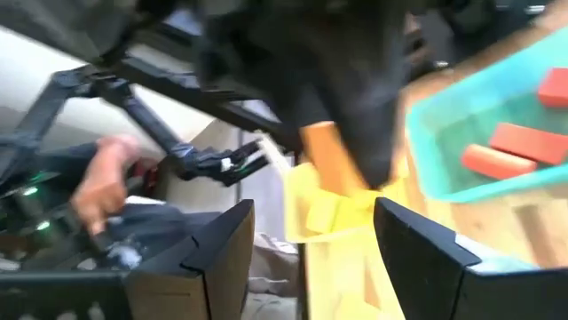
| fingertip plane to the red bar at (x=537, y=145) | 7.4 in |
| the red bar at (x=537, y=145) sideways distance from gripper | right 9.7 in |
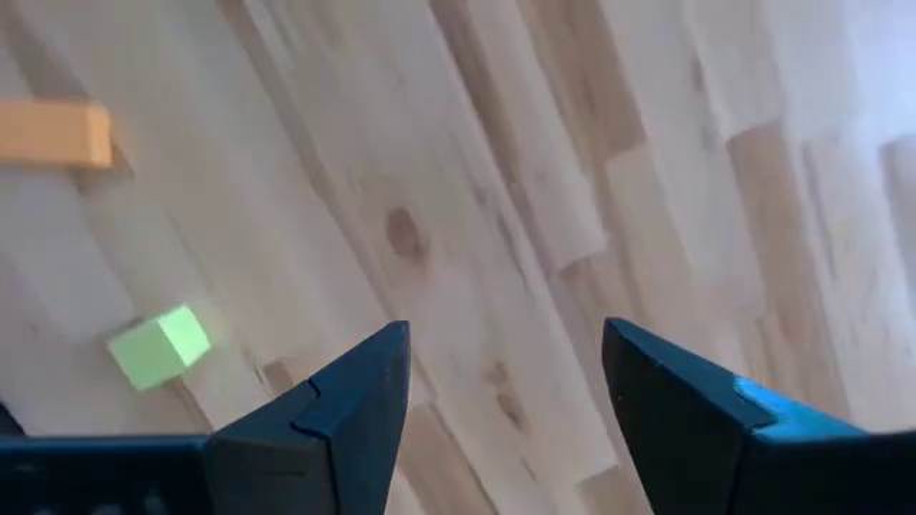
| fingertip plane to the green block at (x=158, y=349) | 4.4 in |
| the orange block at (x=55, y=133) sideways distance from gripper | left 8.5 in |
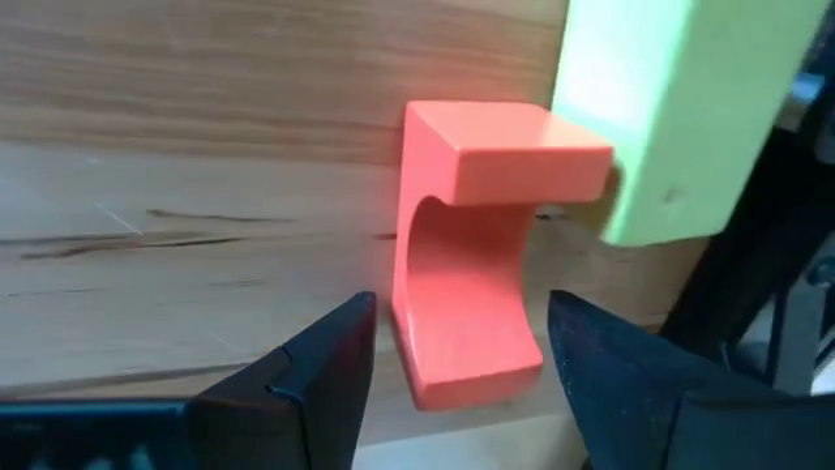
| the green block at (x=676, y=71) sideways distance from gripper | right 1.2 in |
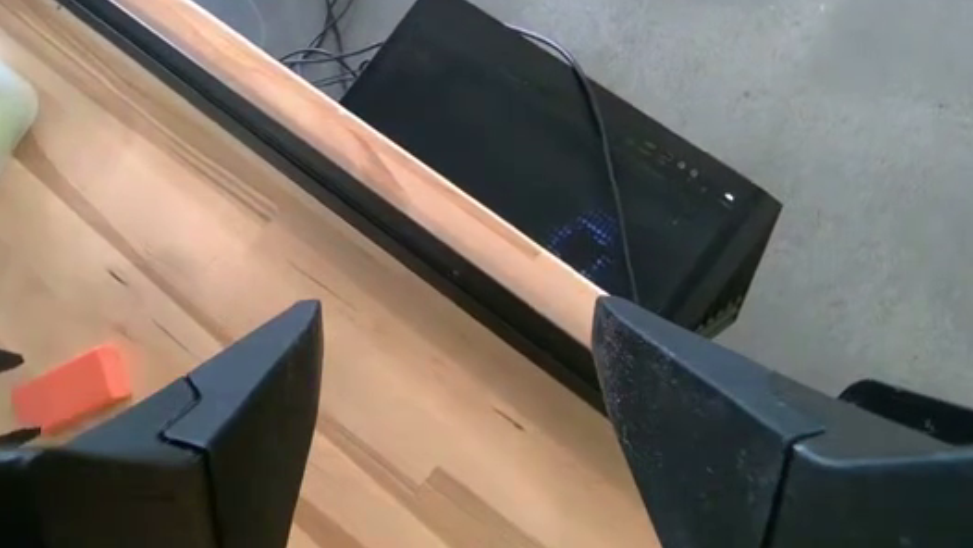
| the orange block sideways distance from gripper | left 7.5 in |
